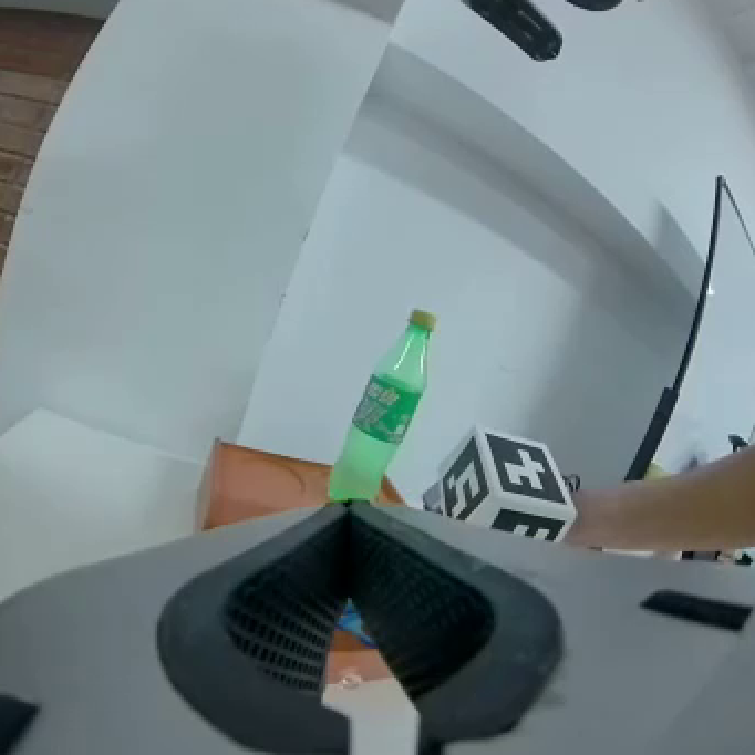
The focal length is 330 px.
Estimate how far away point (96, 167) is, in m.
0.358
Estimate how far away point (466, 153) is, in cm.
64.9
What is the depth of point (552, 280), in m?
0.767
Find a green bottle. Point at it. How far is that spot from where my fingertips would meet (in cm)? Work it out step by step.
Where the fingertips would meet: pixel (361, 497), depth: about 11.0 cm
Green bottle: pixel (395, 388), depth: about 34.3 cm
Ahead = object depth - fingertip depth = 34.3 - 11.0 = 23.3 cm
Right of the fingertips: about 5.1 cm
Down from the fingertips: about -0.7 cm
Total distance = sqrt(ahead^2 + right^2 + down^2) = sqrt(23.3^2 + 5.1^2 + (-0.7)^2) = 23.9 cm
